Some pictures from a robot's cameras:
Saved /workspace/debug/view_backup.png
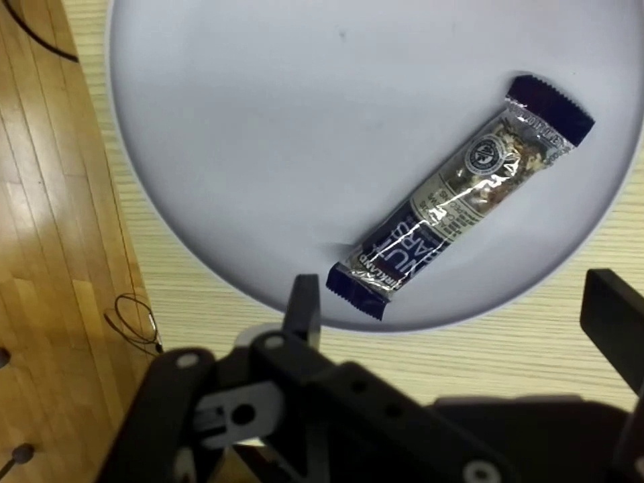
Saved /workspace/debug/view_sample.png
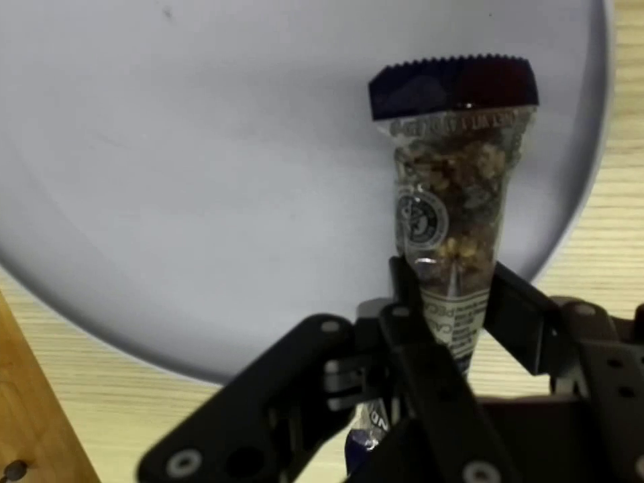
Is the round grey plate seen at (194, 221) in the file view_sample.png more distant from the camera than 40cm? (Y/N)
N
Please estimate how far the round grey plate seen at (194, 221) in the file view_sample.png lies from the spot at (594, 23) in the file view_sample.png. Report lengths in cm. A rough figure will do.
About 17cm
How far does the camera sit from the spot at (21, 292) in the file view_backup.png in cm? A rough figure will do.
About 146cm
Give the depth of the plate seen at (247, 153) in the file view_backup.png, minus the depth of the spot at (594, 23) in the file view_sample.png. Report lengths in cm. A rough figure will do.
13cm
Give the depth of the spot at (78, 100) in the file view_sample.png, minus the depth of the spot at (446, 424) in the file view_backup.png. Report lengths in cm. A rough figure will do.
12cm
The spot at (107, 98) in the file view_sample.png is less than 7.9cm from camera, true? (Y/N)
N
